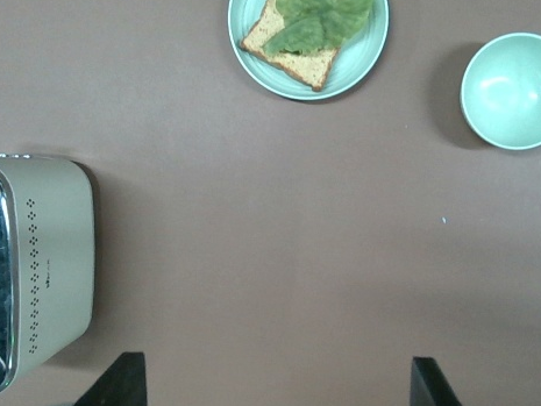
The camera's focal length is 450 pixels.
What's the depth to the green bowl at column 518, row 91?
A. 12.1 in B. 21.5 in
B
What distance separates the toaster at column 7, row 275 from the green bowl at column 518, row 91?
A. 14.0 in B. 24.3 in
B
How much further away from here is the point at column 229, row 326 than the toaster at column 7, row 275?
A. 6.3 in B. 12.6 in
A
I want to know how far the point at column 390, row 66 is from the camera.
A. 22.7 in B. 14.2 in C. 8.8 in
A
